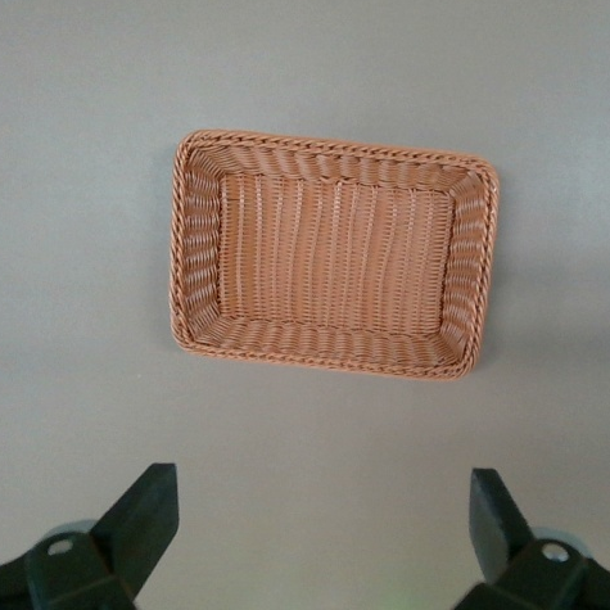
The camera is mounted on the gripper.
In the real world, how wide is the brown basket at (x=324, y=253) (centimetres)? Just the number. Answer: 24.2
Quick one: depth of the brown basket at (x=324, y=253) (centimetres)? Just the number. Answer: 59.4
